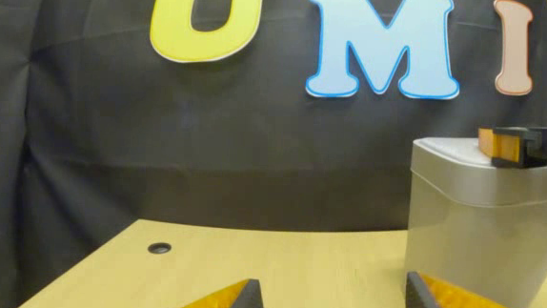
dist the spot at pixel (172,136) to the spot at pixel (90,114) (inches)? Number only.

11.2

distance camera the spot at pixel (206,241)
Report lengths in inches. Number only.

28.2

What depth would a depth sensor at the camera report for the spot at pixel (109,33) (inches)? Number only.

28.1

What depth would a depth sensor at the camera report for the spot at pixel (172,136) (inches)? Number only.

29.8

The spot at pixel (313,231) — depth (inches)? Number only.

30.6

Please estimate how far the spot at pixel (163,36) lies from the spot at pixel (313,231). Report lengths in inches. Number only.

27.5

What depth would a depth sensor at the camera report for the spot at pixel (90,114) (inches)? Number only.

30.1

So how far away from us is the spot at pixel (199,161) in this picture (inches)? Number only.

30.1

